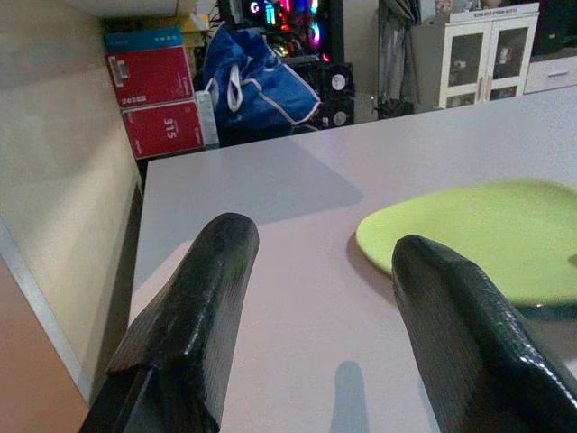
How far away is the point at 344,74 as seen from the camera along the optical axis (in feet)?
3.717

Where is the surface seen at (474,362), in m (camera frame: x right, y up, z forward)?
(0.031, -0.025, 0.062)

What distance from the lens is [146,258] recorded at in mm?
404

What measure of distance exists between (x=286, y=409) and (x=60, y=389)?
0.180m

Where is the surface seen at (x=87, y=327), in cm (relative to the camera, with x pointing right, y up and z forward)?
(-17.8, -9.5, 32.0)

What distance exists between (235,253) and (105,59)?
79.7 centimetres

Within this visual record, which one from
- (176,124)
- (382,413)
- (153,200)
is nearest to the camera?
(382,413)

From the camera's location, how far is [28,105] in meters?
0.306

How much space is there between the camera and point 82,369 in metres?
0.292

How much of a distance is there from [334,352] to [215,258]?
207mm

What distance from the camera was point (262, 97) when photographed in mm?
884

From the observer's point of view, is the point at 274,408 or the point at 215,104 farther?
the point at 215,104

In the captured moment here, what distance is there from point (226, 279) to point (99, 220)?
1.350 ft

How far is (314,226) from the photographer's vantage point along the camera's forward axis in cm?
42.7

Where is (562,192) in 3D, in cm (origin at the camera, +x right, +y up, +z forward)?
(29.9, 2.8, 40.2)

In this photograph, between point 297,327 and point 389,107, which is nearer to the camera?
point 297,327

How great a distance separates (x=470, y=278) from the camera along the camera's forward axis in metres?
0.072

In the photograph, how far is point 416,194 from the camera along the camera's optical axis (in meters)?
0.475

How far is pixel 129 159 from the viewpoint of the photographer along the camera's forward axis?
2.370 ft

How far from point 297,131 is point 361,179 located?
0.429 m

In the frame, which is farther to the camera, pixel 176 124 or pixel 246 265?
pixel 176 124

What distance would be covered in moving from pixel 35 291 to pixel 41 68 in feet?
0.767

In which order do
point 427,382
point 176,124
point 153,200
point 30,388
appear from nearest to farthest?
point 427,382, point 30,388, point 153,200, point 176,124
